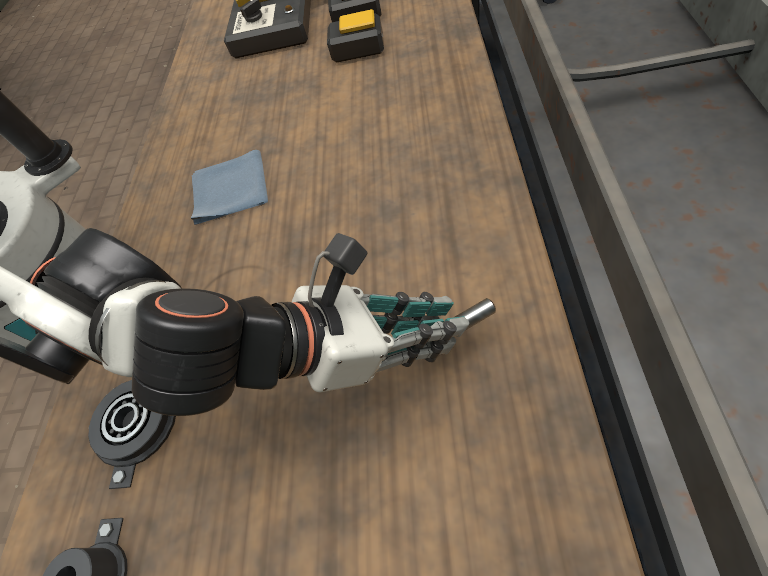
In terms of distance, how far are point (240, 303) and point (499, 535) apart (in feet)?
1.11

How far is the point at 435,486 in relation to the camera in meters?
0.47

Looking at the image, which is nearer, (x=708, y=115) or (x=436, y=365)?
(x=436, y=365)

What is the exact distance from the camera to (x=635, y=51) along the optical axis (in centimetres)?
76.1

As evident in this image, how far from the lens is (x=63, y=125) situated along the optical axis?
2.65 m

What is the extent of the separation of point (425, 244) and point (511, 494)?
337 millimetres

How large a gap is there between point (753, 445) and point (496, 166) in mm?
467

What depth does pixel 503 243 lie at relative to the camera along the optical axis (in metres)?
0.61

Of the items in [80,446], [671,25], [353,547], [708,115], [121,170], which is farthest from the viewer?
[121,170]

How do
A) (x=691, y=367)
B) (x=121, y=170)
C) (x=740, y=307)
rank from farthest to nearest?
(x=121, y=170) > (x=740, y=307) > (x=691, y=367)

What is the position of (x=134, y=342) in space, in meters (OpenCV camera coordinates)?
(-0.169, 0.037, 0.296)

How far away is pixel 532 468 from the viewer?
46.0 cm

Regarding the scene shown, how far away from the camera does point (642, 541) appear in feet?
1.89

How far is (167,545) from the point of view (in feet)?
1.59

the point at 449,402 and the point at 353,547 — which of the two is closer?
the point at 353,547

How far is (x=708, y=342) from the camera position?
1.616 ft

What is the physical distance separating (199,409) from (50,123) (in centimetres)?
325.3

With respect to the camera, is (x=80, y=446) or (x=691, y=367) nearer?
(x=691, y=367)

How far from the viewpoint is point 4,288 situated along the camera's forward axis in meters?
0.30

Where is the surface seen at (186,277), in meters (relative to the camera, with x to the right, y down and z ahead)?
(-0.307, -0.016, 0.682)

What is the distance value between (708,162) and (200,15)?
1.18m

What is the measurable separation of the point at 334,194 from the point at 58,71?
343.9 cm

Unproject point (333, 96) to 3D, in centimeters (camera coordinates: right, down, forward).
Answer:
(-9.8, -37.2, 85.1)
